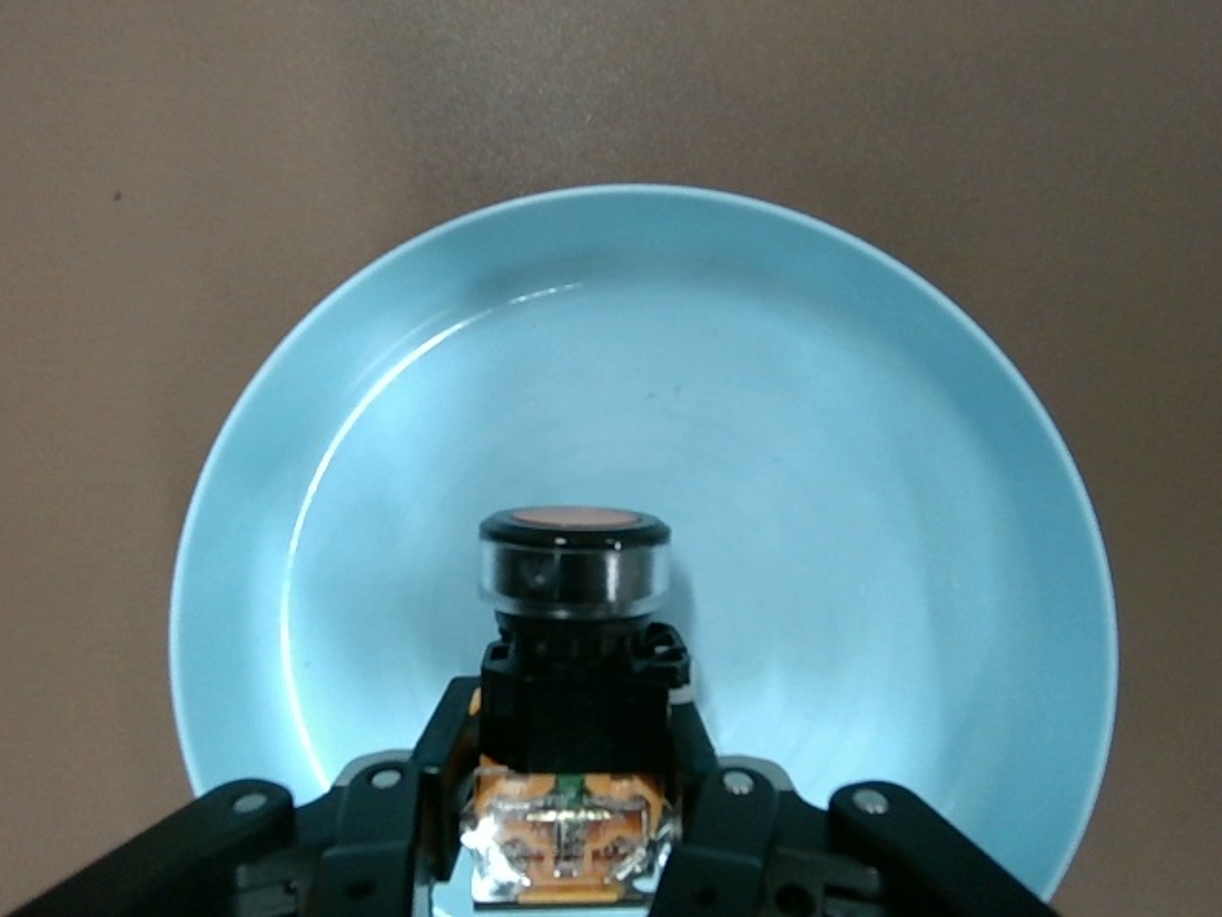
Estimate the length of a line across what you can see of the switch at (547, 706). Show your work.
True span ≈ 3.2 cm
Opposite edges: (481, 702), (668, 714)
Span in the image = sqrt((668 - 481)^2 + (714 - 702)^2) = 187 px
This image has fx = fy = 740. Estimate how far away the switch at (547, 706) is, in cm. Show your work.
Depth = focal length * true span / span in the image = 740 * 3.2 / 187 = 12.7 cm
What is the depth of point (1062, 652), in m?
0.146
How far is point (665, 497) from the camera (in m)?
0.158
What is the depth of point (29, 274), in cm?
16.9
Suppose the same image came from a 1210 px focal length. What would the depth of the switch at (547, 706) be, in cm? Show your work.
Depth = focal length * true span / span in the image = 1210 * 3.2 / 187 = 20.7 cm
